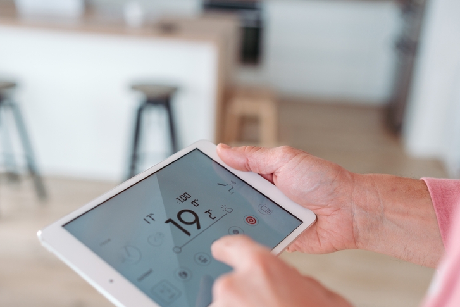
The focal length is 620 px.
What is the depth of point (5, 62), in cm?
300.9
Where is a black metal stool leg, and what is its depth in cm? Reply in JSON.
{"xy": [28, 150], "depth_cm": 299.3}
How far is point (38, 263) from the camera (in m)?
2.437
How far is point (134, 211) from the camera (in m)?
1.013
